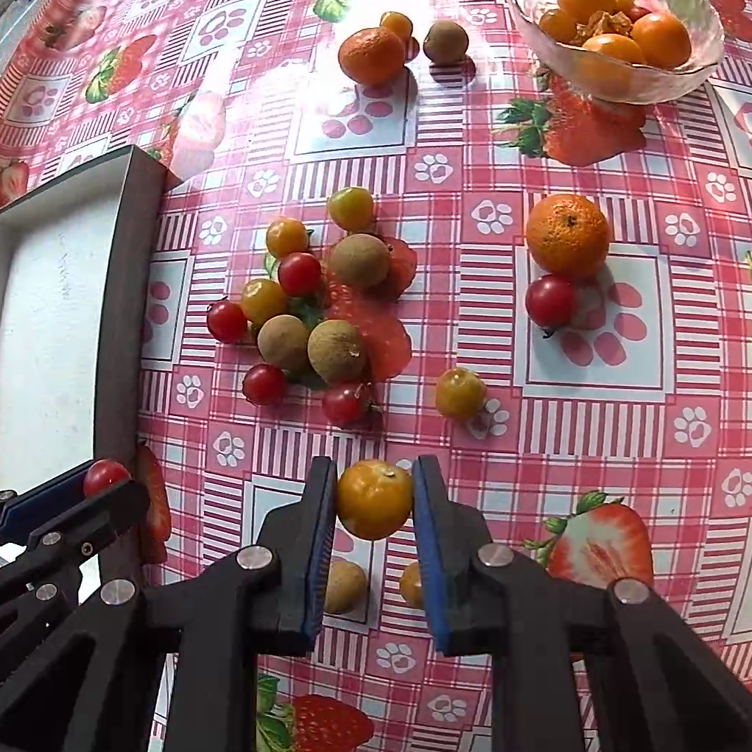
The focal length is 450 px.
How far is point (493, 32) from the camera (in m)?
0.21
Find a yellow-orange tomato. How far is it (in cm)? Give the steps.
Position in the image: (376, 494)
Endpoints: (374, 459), (374, 540)
Apparent size = 540 − 459 = 81 px
True size ≈ 2.1 cm
Depth = focal length × true size ÷ apparent size = 450 × 2.1 ÷ 81 = 11.7 cm
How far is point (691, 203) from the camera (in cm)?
17.3
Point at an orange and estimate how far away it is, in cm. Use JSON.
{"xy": [568, 235], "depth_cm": 16.2}
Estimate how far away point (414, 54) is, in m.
0.23
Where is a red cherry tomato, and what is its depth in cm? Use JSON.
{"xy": [298, 272], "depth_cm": 20.5}
